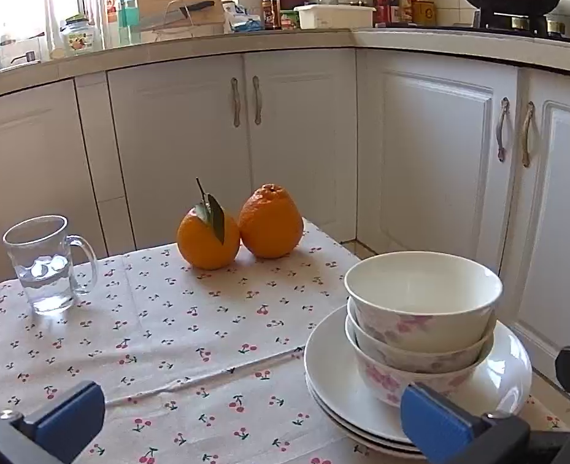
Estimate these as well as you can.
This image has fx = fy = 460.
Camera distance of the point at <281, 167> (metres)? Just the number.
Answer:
1.423
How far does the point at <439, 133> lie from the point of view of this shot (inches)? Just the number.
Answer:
44.7
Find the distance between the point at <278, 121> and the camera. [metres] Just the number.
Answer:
1.359
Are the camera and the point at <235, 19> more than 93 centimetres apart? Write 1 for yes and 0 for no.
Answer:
1
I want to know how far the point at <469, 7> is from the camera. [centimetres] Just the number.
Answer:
145.2
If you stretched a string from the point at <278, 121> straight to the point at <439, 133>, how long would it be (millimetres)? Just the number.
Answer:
484
